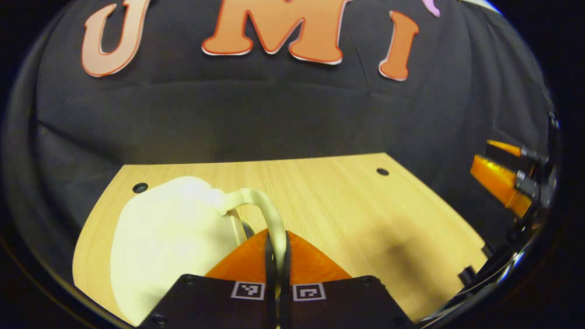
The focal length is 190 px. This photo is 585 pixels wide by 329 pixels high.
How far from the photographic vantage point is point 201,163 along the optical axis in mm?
612

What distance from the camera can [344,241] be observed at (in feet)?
1.416

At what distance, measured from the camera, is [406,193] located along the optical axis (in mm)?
627

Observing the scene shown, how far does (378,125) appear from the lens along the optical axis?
661 mm

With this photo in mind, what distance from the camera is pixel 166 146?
1.669ft

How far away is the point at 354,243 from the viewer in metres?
0.427

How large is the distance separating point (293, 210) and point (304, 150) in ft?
0.927

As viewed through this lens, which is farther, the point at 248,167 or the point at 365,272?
the point at 248,167

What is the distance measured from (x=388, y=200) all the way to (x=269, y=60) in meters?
0.627

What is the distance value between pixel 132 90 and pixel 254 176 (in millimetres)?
506

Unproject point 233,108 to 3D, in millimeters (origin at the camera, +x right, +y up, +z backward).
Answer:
(-173, 184, -502)

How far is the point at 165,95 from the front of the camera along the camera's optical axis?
396 mm

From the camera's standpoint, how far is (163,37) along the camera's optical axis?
276 millimetres

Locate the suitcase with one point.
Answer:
(163, 241)

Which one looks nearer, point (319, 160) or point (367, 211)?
point (367, 211)

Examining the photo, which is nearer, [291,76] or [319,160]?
[291,76]

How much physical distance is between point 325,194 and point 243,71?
477 mm

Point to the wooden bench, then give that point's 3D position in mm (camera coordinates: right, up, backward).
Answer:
(373, 219), at (244, -188, -502)

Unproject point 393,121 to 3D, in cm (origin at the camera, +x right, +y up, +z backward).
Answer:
(39.6, 18.3, -63.2)
